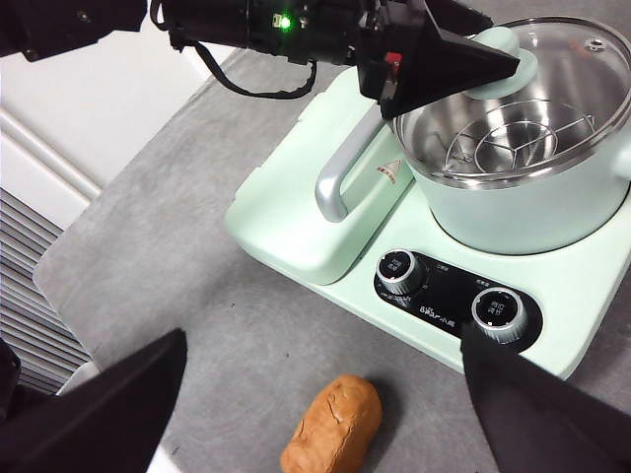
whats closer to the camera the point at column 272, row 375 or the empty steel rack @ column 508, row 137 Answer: The empty steel rack @ column 508, row 137 is in front.
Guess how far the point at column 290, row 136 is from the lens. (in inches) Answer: Approximately 20.1 inches.
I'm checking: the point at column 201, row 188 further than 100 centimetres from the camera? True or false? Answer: false
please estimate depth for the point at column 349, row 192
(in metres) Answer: Approximately 0.391 metres.
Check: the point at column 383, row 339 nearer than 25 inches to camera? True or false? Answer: true
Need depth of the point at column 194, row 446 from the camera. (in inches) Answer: About 17.1 inches.
